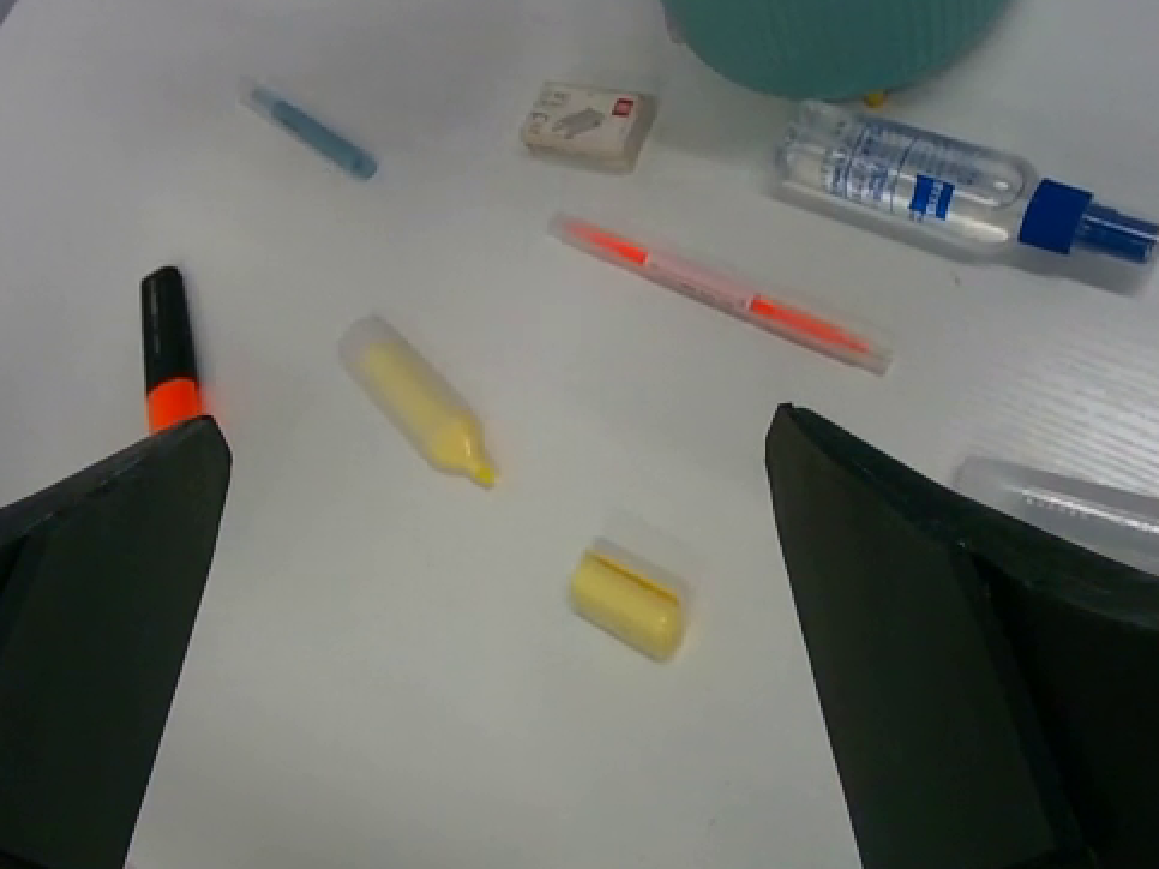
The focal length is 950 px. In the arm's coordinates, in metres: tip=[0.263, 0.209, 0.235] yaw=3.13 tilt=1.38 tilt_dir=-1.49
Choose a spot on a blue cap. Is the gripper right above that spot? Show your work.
Blue cap: at (1064, 219)
Going straight down, the gripper lands at: (776, 629)
Offset right in the image ≈ 0.114 m
Offset up in the image ≈ 0.114 m
Image right, in the arm's axes = (cos(yaw), sin(yaw)) = (cos(3.13), sin(3.13)) = (-1.000, 0.012)
Image up, in the arm's axes = (-sin(yaw), cos(yaw)) = (-0.012, -1.000)
Move = offset right * image right + offset up * image up = 0.114 * (-1.000, 0.012) + 0.114 * (-0.012, -1.000) = (-0.115, -0.113) m
Target = tip + move = (0.263, 0.209) + (-0.115, -0.113) = (0.148, 0.096) m
Length of the move = sqrt((-0.115)^2 + (-0.113)^2) = 0.161 m
Lined up (within 0.02 m)? 0.161 >= 0.02, so no
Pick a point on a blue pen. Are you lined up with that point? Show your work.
Blue pen: at (322, 138)
Going straight down, the gripper lands at: (776, 629)
Offset right in the image ≈ -0.198 m
Offset up in the image ≈ 0.257 m
Image right, in the arm's axes = (cos(yaw), sin(yaw)) = (cos(3.13), sin(3.13)) = (-1.000, 0.012)
Image up, in the arm's axes = (-sin(yaw), cos(yaw)) = (-0.012, -1.000)
Move = offset right * image right + offset up * image up = -0.198 * (-1.000, 0.012) + 0.257 * (-0.012, -1.000) = (0.195, -0.259) m
Target = tip + move = (0.263, 0.209) + (0.195, -0.259) = (0.458, -0.050) m
Length of the move = sqrt(0.195^2 + (-0.259)^2) = 0.324 m
Lined up (within 0.02 m)? 0.324 >= 0.02, so no
